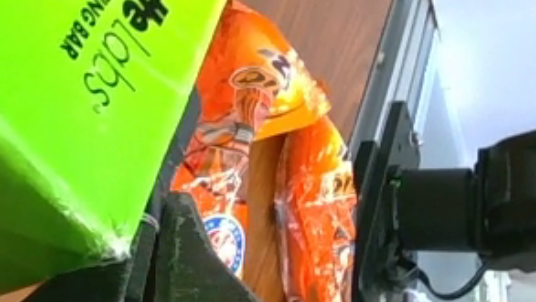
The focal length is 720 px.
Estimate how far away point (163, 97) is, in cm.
12.0
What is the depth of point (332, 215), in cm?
37.9
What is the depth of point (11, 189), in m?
0.091
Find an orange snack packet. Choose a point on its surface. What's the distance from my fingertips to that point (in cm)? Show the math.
Where the fingertips would meet: at (162, 204), depth ≈ 14.8 cm
Orange snack packet: at (313, 189), depth ≈ 37.3 cm
Ahead = object depth - fingertip depth = 37.3 - 14.8 = 22.5 cm
Right of the fingertips ≈ 6.7 cm
Down from the fingertips ≈ 2.9 cm
Total distance = √(ahead² + right² + down²) = √(22.5² + 6.7² + 2.9²) = 23.7 cm
